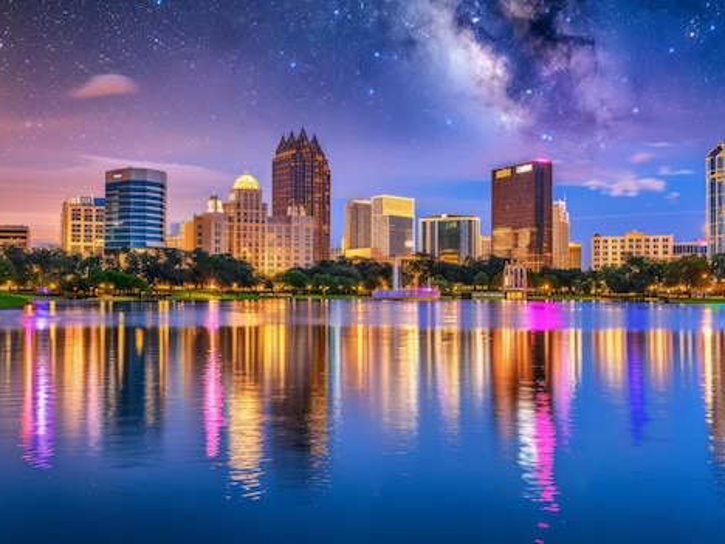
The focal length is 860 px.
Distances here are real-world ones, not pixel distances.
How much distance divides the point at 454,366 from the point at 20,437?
763 inches

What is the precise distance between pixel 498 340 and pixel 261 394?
27.6 metres

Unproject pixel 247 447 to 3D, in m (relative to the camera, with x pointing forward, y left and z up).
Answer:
(18.14, 2.42, -3.67)

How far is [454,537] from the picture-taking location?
40.0ft

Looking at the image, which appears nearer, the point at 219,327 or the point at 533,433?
the point at 533,433

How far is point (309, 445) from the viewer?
18.5 meters

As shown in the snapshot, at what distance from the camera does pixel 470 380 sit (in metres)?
30.0

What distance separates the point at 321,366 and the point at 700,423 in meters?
17.3

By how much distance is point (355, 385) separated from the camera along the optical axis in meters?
28.7

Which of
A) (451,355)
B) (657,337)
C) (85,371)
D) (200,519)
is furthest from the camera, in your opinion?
(657,337)

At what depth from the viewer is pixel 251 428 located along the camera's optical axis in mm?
20306

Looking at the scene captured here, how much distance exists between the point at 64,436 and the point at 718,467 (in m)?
13.9

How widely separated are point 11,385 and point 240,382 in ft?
24.4

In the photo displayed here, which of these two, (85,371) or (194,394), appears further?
(85,371)

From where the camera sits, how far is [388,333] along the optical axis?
190 ft

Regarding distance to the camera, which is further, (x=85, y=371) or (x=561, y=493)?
(x=85, y=371)

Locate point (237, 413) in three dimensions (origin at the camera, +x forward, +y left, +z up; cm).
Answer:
(2257, 325, -368)

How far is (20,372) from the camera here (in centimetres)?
3240

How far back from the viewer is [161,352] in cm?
4154

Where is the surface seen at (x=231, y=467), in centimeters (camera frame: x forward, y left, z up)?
(1635, 247, -369)

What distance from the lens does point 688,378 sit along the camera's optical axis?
30.7m

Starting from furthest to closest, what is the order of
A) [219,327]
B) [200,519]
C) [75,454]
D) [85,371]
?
[219,327], [85,371], [75,454], [200,519]

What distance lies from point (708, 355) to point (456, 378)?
16407mm
